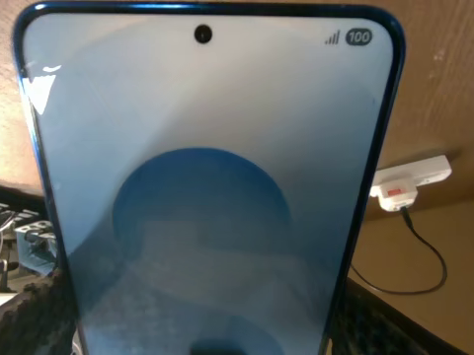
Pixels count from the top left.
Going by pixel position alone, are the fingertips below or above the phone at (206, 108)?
In the picture, the fingertips are below the phone at (206, 108).

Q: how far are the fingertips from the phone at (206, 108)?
My estimate: 5.6 cm.

